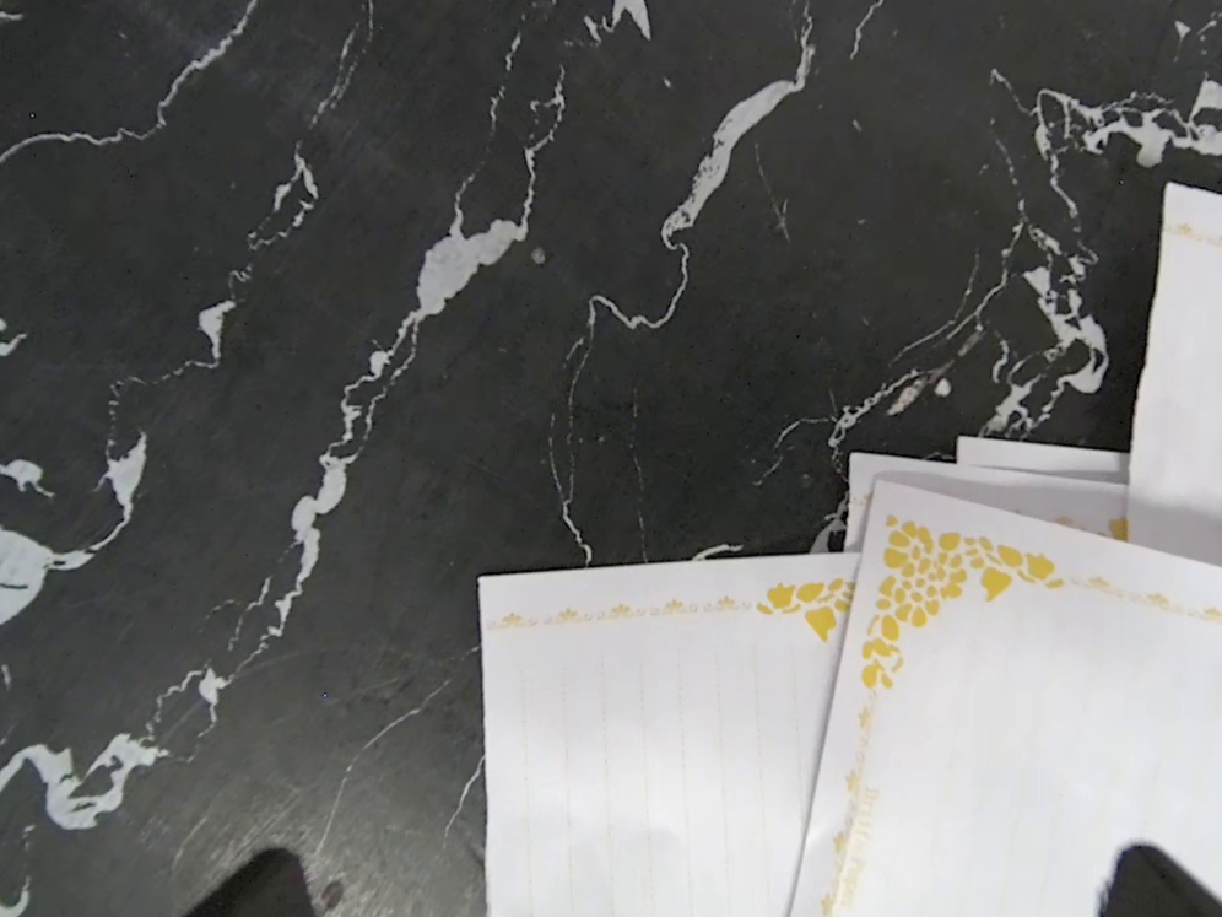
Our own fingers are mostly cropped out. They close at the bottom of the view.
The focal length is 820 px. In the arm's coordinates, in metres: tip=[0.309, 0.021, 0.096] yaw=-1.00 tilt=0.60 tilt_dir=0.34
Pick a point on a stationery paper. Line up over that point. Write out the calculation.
Stationery paper: at (658, 677)
Spot straight below the gripper: (652, 722)
Offset right in the image ≈ 0.001 m
Offset up in the image ≈ 0.009 m
Image right, in the arm's axes = (cos(yaw), sin(yaw)) = (cos(-1.00), sin(-1.00)) = (0.540, -0.841)
Image up, in the arm's axes = (-sin(yaw), cos(yaw)) = (0.841, 0.540)
Move = offset right × image right + offset up × image up = 0.001 × (0.540, -0.841) + 0.009 × (0.841, 0.540) = (0.008, 0.004) m
New position = tip + move = (0.309, 0.021) + (0.008, 0.004) = (0.317, 0.025) m
Length of the move = √(0.008² + 0.004²) = 0.009 m
Already lined up (within 0.02 m)? 0.009 < 0.02, so yes
